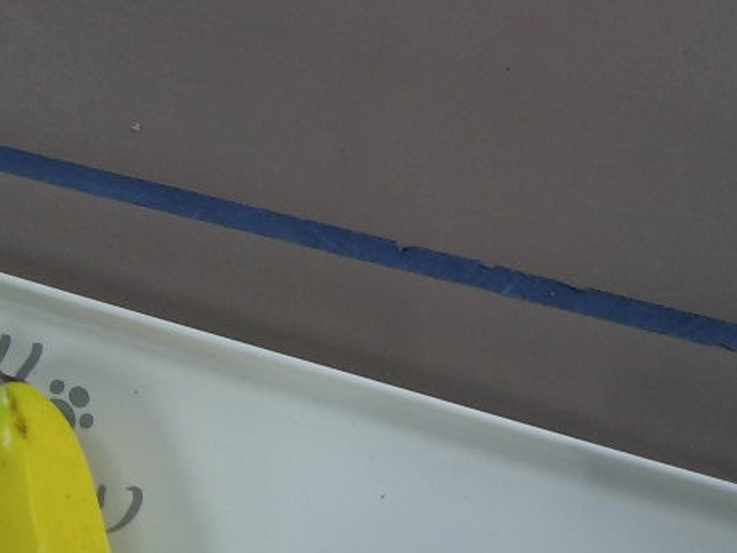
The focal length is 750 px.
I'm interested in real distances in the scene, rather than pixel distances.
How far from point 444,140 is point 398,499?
129mm

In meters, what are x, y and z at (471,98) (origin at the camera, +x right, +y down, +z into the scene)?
(0.039, -0.068, 0.279)

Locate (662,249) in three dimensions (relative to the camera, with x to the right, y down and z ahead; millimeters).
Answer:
(106, -10, 264)

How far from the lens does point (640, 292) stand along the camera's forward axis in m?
0.261

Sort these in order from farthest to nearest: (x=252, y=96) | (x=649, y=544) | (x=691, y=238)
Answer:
(x=252, y=96), (x=691, y=238), (x=649, y=544)

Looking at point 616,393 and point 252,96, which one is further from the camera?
point 252,96

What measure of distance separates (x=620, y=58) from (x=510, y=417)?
0.142 meters

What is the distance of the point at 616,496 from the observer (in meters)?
0.247

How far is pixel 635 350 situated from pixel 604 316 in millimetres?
15

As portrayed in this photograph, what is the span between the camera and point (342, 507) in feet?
0.830

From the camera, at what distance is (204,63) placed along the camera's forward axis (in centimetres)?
28.9

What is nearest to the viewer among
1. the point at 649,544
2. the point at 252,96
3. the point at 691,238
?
the point at 649,544

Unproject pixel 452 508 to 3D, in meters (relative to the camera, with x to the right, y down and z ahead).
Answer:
(0.028, 0.077, 0.250)

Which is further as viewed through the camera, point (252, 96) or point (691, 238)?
point (252, 96)

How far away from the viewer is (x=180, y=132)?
28.4cm

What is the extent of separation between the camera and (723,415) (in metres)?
0.252

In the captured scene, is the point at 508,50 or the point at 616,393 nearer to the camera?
the point at 616,393

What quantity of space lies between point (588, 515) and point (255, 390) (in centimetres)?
11.9

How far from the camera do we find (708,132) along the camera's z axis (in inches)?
10.64

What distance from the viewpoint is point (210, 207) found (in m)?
0.278

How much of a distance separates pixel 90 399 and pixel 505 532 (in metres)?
0.148

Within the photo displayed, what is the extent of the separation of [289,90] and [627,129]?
0.423 ft

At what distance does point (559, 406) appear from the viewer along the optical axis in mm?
256
